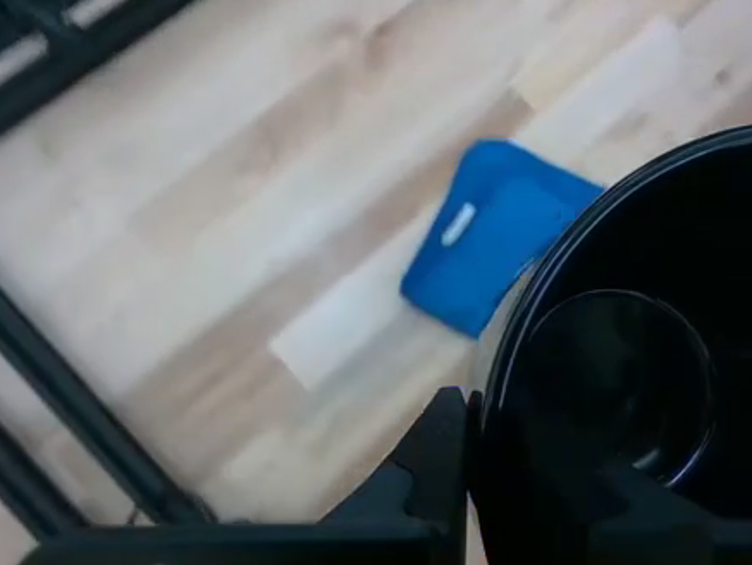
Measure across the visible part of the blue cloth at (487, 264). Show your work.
Physical size ~ 14.7 cm
Edge pixels: (456, 327), (540, 159)
Size in pixels = sqrt((540 - 456)**2 + (327 - 159)**2) = 188 px
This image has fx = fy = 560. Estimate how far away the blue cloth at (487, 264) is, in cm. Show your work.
Distance = focal length * physical size / size in pixels = 560 * 14.7 / 188 = 43.8 cm
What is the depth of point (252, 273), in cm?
39.5
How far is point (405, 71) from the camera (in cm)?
43.1
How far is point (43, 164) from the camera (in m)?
0.383
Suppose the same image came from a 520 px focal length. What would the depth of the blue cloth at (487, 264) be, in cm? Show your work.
Distance = focal length * physical size / size in pixels = 520 * 14.7 / 188 = 40.7 cm
